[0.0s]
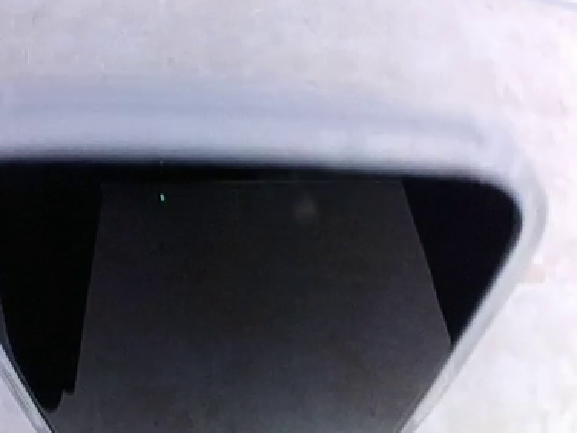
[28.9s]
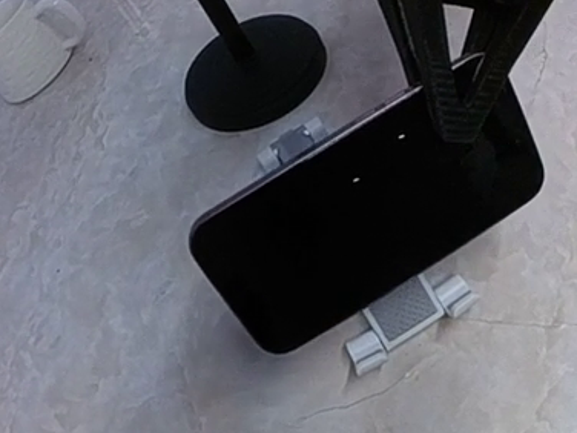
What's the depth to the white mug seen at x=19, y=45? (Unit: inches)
19.1 inches.
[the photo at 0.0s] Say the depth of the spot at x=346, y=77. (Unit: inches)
10.8 inches.
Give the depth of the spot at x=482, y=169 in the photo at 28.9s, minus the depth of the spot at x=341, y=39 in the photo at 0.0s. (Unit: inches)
-2.8 inches.
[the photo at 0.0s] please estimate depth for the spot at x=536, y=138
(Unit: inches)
10.7 inches.
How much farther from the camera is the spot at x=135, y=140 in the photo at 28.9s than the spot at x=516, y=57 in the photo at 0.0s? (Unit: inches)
4.8 inches.
